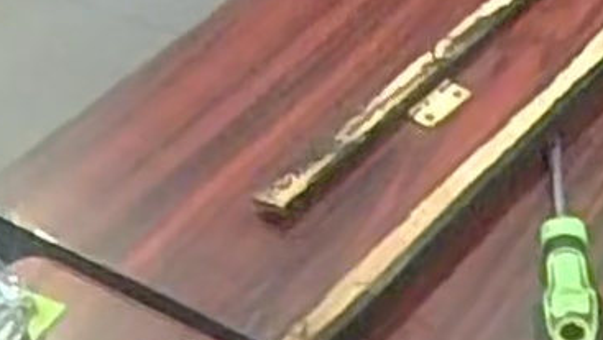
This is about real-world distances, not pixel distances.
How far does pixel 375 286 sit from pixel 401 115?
0.142 m

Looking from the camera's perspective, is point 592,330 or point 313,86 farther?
point 313,86

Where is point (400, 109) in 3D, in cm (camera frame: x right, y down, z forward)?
(5.1, -3.1, 63.1)

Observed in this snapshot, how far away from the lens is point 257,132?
0.633 m

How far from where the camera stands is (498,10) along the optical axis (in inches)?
27.31

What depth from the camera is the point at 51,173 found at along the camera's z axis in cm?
61.5

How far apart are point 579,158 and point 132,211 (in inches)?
8.66

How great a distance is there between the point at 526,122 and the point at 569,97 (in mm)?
41

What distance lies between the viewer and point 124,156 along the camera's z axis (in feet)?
2.041

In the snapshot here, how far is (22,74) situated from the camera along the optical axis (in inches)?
88.25

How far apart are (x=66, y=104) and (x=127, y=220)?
5.355 ft

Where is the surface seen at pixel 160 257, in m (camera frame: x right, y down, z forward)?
(-0.066, 0.041, 0.568)

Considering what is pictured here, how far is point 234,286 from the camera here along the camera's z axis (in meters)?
0.551

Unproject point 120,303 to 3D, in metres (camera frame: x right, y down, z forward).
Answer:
(-0.083, 0.061, 0.555)

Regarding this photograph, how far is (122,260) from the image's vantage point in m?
0.572

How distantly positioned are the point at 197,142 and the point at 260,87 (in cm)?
5.6

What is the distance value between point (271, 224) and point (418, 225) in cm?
7.7

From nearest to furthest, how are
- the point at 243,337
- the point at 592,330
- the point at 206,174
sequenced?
the point at 592,330 < the point at 243,337 < the point at 206,174

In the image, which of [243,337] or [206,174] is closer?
[243,337]

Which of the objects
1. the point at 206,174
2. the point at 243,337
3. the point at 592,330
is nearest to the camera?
the point at 592,330

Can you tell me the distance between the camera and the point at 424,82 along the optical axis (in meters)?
0.644

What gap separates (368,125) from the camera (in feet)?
2.024
